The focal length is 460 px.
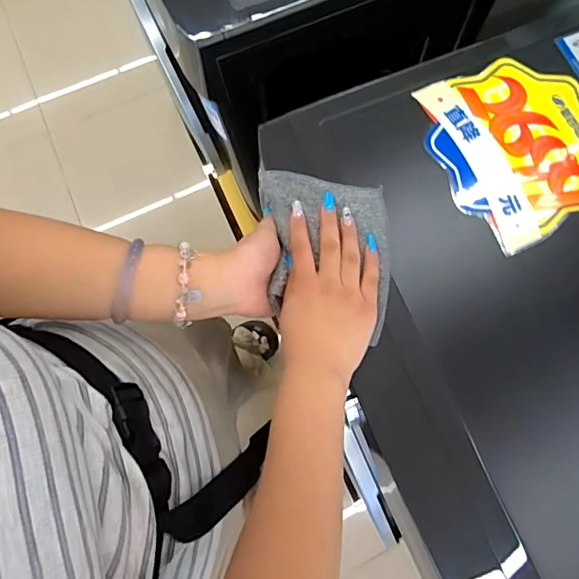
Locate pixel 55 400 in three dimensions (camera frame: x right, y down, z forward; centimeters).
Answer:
(-11.9, 5.5, 25.5)

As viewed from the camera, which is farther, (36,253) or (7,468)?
(36,253)

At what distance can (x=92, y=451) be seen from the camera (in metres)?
0.30

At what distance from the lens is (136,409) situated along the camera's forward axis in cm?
37.3

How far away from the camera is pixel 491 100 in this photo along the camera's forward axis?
46.9 cm

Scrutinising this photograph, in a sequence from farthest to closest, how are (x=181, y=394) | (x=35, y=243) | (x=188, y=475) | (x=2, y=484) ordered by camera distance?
(x=181, y=394) > (x=188, y=475) > (x=35, y=243) > (x=2, y=484)

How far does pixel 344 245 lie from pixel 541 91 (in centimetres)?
29.2

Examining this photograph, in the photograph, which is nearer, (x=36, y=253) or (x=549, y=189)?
(x=36, y=253)

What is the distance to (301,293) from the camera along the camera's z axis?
1.404 feet

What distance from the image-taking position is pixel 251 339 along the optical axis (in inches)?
50.96

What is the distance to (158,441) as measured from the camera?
0.39 m

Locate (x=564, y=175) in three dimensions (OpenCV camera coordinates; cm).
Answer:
(29.3, -12.1, 45.2)

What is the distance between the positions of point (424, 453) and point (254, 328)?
2.938ft

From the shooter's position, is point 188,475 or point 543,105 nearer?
point 188,475

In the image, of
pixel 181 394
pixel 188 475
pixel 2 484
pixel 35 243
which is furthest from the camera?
pixel 181 394

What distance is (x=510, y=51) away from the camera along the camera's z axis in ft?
1.57

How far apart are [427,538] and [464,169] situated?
41.3 centimetres

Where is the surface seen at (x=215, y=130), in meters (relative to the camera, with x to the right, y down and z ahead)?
(-0.113, -0.246, 0.690)

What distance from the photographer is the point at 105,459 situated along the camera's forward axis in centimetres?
31.4

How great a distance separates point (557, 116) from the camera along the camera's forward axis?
1.523ft

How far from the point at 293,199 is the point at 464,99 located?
22.3 centimetres

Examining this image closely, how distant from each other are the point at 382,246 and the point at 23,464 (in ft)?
1.08

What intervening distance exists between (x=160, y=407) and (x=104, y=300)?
0.10 metres
